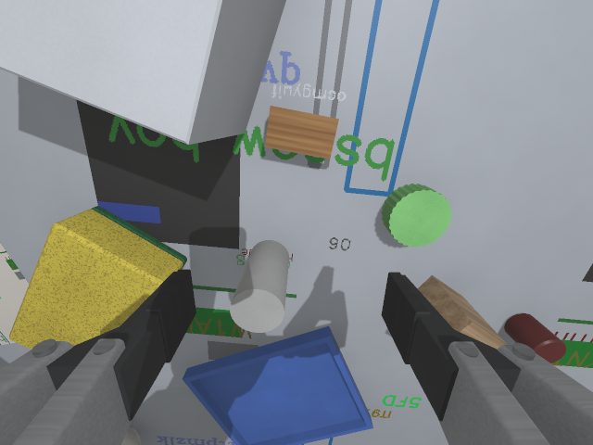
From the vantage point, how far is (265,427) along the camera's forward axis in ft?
0.866

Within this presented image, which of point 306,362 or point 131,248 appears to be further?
point 306,362

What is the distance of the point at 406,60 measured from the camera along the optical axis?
0.471 ft

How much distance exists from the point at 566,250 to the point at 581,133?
8.4 centimetres

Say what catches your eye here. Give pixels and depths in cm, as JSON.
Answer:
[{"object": "tray", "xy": [282, 392], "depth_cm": 24.4}, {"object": "cap", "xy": [416, 215], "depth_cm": 16.0}, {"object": "sponge", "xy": [91, 278], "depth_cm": 15.9}, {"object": "cylinder", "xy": [262, 288], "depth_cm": 13.3}, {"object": "block", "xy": [300, 132], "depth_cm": 14.1}]

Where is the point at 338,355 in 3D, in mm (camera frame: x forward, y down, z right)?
(213, 112, 36)

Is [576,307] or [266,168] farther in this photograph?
[576,307]

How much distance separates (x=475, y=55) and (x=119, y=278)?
0.248 metres

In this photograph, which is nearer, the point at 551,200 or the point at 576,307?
the point at 551,200

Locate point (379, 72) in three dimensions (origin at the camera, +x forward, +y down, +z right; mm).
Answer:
(146, -86, 48)

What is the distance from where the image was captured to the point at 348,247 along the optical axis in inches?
7.39

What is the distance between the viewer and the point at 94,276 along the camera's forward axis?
0.159 meters

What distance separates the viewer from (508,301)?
20.3cm

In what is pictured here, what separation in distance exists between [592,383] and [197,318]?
0.367 metres

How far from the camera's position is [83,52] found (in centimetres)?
7.0

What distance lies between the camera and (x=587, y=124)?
154 mm

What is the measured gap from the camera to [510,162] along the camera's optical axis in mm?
163

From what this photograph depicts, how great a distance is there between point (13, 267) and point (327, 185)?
254 millimetres
